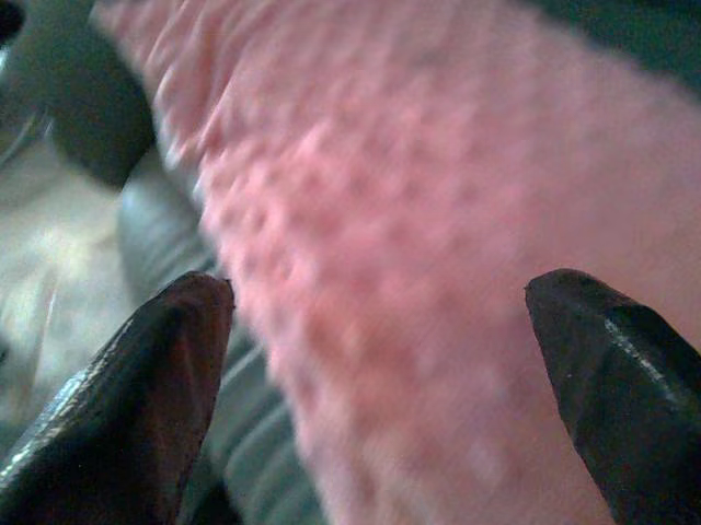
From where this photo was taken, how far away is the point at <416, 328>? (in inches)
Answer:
4.2 in
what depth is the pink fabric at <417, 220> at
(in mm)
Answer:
128 mm
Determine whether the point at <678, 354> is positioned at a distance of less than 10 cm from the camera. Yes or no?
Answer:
yes
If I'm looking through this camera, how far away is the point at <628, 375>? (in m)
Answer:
0.067 m
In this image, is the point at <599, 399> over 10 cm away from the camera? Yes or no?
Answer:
no
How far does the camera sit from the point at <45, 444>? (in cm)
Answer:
5.3 cm
